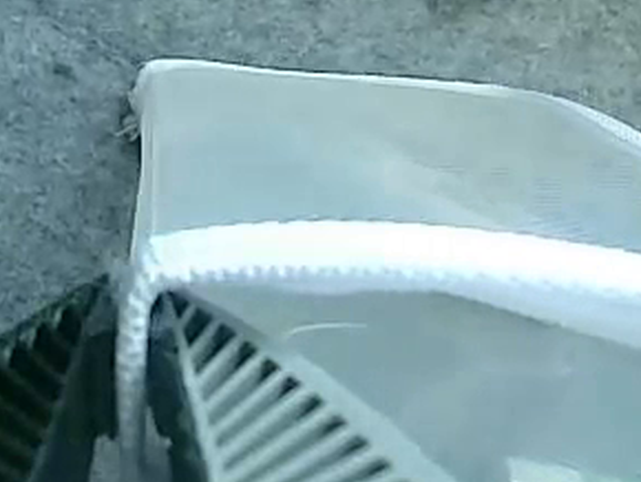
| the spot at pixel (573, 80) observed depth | 339 millimeters |
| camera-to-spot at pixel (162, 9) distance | 313 millimeters |
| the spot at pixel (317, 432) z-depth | 103 millimeters |
